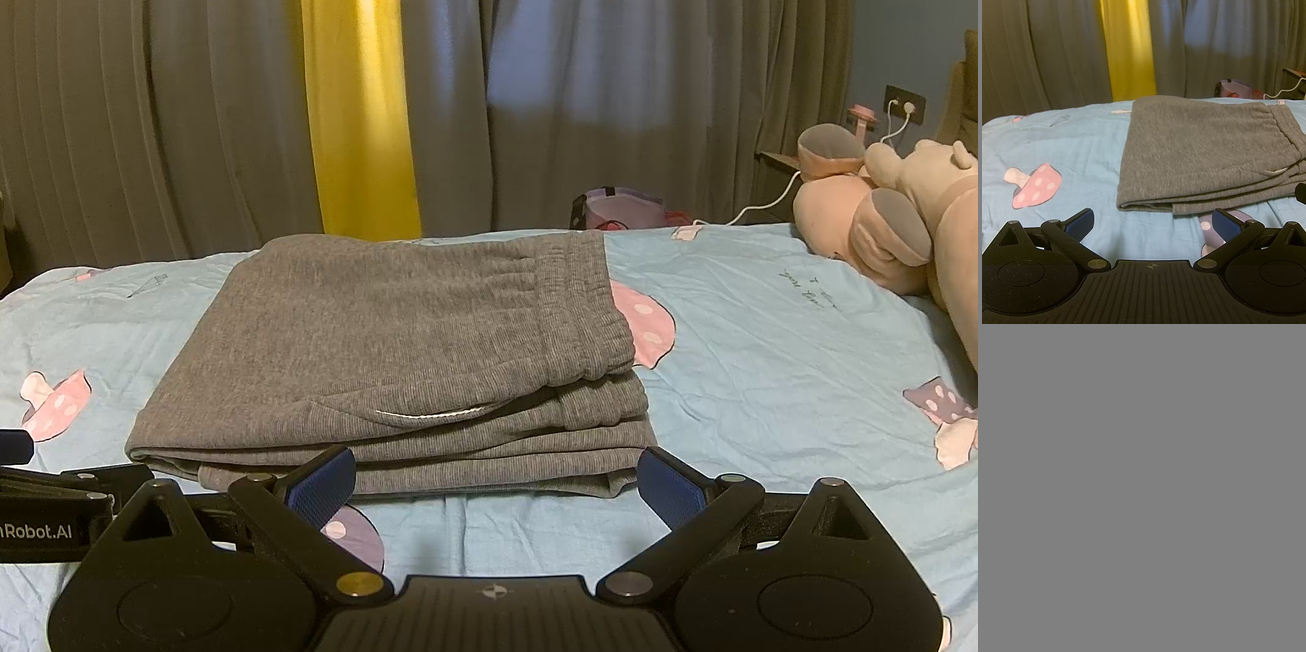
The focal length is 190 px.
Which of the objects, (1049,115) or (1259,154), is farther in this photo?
(1049,115)

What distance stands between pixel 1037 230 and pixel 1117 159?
0.249 metres

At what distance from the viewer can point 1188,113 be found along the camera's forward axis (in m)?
0.346

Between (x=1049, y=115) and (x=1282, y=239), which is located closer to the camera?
(x=1282, y=239)

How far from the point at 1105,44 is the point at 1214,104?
88.5cm

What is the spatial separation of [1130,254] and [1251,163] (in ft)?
0.659

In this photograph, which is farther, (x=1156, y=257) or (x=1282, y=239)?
(x=1156, y=257)

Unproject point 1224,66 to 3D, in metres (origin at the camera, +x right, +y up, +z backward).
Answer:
(0.550, 0.665, -1.077)

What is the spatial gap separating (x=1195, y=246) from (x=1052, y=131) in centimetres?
41.3

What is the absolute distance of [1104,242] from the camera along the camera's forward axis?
0.721 feet

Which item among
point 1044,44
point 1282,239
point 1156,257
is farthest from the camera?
point 1044,44

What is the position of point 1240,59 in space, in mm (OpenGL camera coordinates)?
(673, 724, -1040)

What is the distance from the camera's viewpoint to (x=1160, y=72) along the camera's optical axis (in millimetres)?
1022

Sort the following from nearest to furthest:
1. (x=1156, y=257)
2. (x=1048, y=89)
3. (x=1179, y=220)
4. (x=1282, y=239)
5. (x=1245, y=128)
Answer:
(x=1282, y=239) → (x=1156, y=257) → (x=1179, y=220) → (x=1245, y=128) → (x=1048, y=89)

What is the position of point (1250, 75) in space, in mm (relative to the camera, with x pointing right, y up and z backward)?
(781, 640, -1107)

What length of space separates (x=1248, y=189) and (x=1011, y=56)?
1.313 metres

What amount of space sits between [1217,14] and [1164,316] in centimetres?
134.2

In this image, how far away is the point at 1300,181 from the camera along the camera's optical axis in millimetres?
232

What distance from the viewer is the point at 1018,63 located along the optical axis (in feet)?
2.726

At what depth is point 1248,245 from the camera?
0.070 metres

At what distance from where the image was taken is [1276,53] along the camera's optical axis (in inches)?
37.15

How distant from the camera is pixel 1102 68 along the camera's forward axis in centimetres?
99.6

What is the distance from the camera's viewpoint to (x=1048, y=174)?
310 mm
